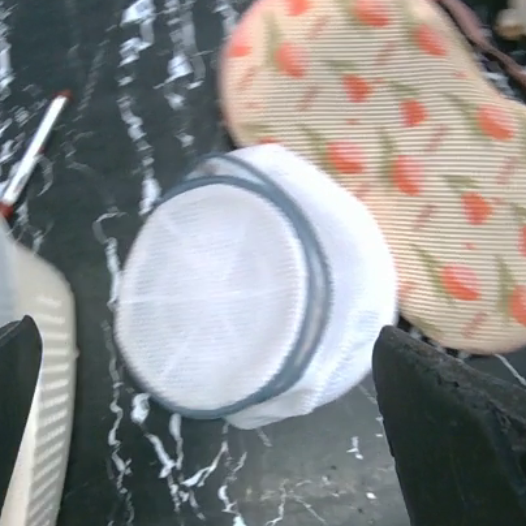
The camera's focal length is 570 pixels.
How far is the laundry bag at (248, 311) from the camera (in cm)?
38.2
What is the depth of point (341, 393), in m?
0.41
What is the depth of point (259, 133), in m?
0.41
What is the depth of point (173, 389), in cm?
37.6
